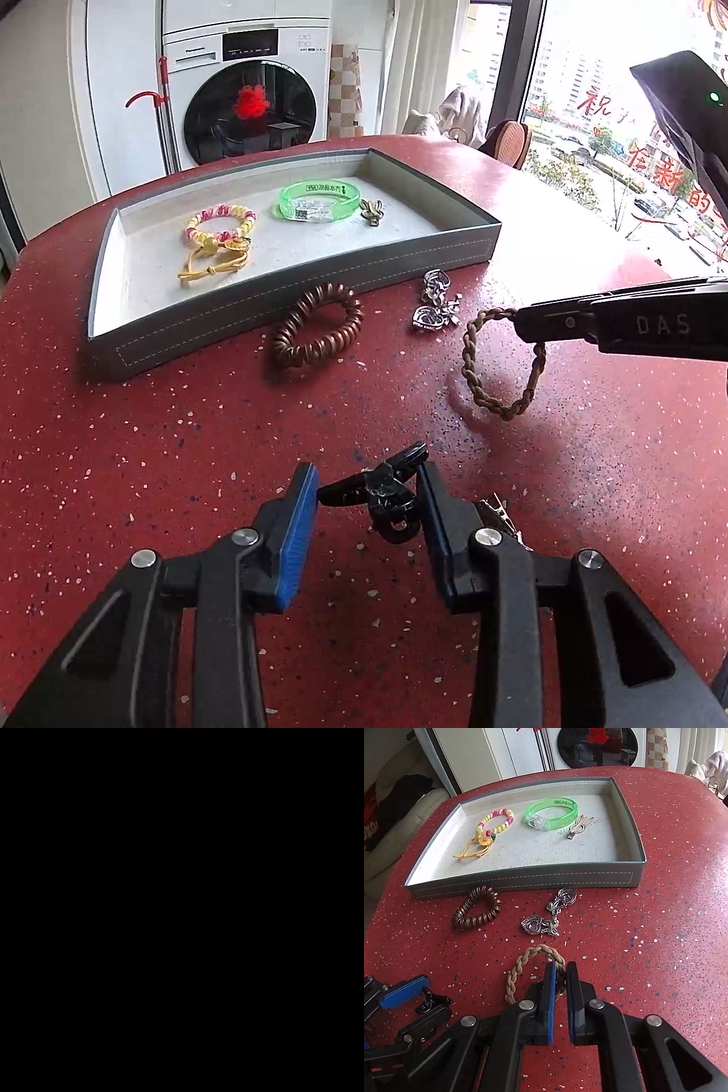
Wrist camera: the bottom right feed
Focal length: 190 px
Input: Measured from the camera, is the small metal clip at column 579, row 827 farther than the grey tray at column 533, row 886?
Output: yep
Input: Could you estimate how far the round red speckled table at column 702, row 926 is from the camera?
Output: 133mm
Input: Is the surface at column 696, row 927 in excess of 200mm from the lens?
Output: nope
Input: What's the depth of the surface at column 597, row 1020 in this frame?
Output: 69mm
